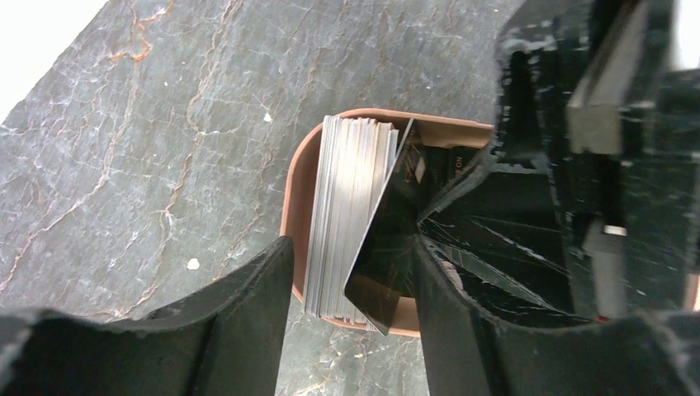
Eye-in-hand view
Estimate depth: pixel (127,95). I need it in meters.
About 0.215 meters.

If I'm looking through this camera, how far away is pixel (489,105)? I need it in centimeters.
About 20.3 centimeters.

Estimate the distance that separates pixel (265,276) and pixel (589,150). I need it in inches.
About 3.3 inches.

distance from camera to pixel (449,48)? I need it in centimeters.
About 20.4 centimeters.

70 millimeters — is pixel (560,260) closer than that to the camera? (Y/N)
N.

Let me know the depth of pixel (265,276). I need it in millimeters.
About 103 millimeters.

